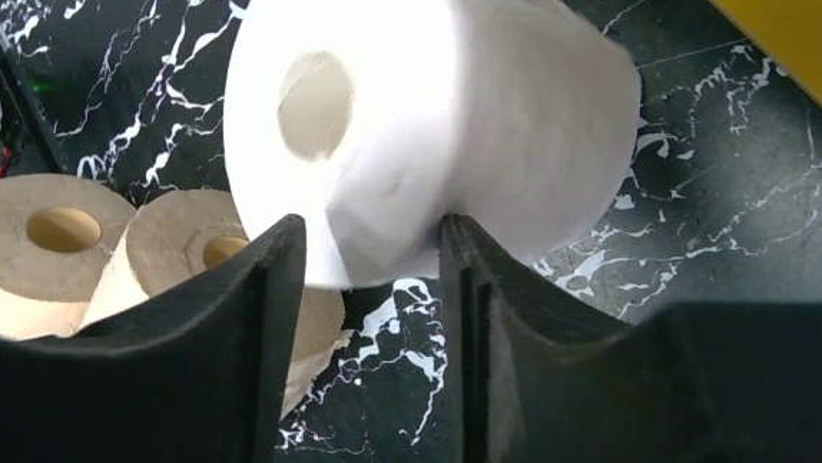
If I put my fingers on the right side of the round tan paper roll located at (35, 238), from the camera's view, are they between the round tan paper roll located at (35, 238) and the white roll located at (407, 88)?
yes
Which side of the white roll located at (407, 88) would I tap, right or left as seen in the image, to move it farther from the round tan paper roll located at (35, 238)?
left
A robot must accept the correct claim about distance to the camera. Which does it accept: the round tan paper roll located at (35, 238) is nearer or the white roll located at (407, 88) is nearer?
the white roll is nearer
